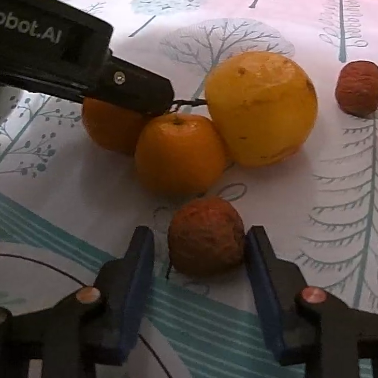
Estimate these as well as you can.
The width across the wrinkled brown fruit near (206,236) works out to 3 centimeters.
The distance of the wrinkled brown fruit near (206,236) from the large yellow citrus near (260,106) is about 5 centimeters.
